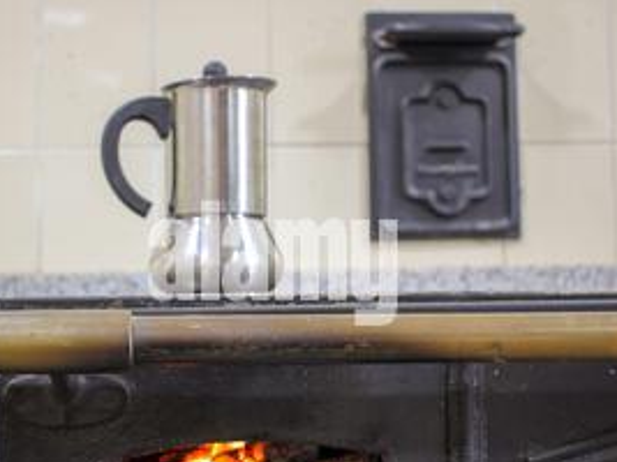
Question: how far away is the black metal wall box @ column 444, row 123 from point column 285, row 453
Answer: 1.9 feet

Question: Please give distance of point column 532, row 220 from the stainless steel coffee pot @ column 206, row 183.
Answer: 1.7 feet

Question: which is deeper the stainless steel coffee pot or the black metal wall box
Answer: The black metal wall box

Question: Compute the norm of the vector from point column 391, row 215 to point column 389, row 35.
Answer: 0.7 feet

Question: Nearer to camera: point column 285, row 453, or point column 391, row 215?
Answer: Point column 285, row 453

